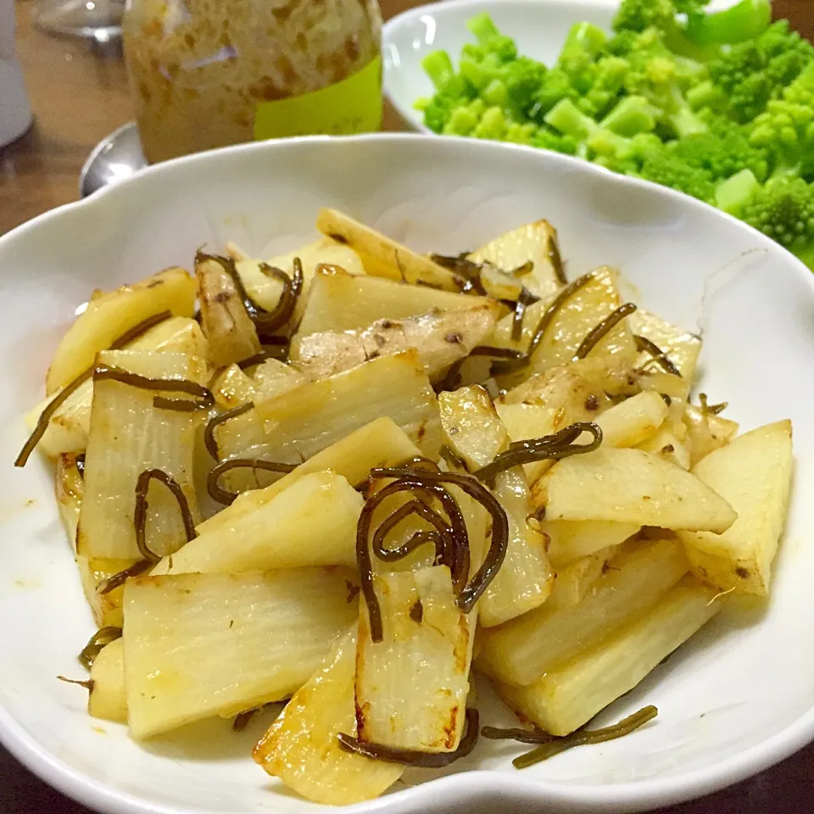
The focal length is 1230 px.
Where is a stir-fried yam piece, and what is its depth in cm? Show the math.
Pixel: (225, 641)
Endpoints: (125, 677), (354, 602)
Span in pixels = √((354 − 125)² + (677 − 602)²) = 241 px
Actual span ≈ 4.8 cm
Depth = focal length × actual span ÷ span in pixels = 1230 × 4.8 ÷ 241 = 24.5 cm
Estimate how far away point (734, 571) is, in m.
0.260
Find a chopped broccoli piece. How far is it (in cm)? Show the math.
Pixel: (722, 151)
Endpoints: (671, 143), (767, 160)
Span in pixels = √((767 − 671)² + (160 − 143)²) = 97 px
Actual span ≈ 3.2 cm
Depth = focal length × actual span ÷ span in pixels = 1230 × 3.2 ÷ 97 = 40.6 cm
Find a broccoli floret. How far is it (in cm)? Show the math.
Pixel: (604, 134)
Endpoints: (545, 119), (660, 144)
Span in pixels = √((660 − 545)² + (144 − 119)²) = 118 px
Actual span ≈ 4.0 cm
Depth = focal length × actual span ÷ span in pixels = 1230 × 4.0 ÷ 118 = 41.7 cm
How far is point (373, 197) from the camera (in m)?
0.334
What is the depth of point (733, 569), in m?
0.260
